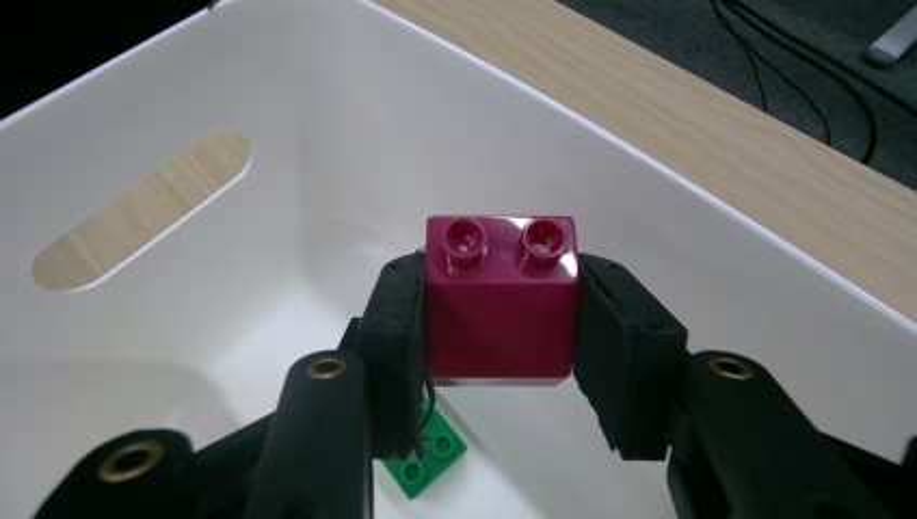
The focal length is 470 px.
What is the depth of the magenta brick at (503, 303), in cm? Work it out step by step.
True size ≈ 3.4 cm
Edge pixels: (503, 217), (503, 381)
Apparent size = 381 − 217 = 164 px
Depth = focal length × true size / apparent size = 470 × 3.4 / 164 = 9.7 cm
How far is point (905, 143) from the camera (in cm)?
108.2
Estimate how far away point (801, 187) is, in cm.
28.6
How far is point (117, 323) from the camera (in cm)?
18.6
